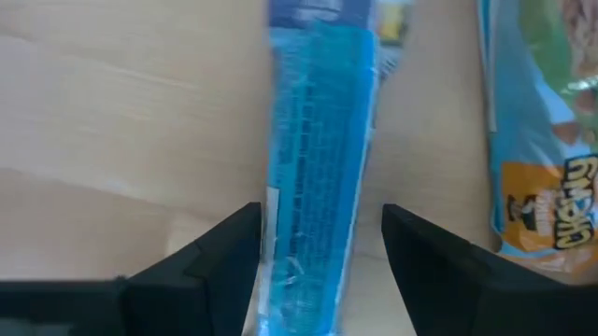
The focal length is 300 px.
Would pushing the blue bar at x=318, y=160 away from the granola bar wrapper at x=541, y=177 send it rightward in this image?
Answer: no
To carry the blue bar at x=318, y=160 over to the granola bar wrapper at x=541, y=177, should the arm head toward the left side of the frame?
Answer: no
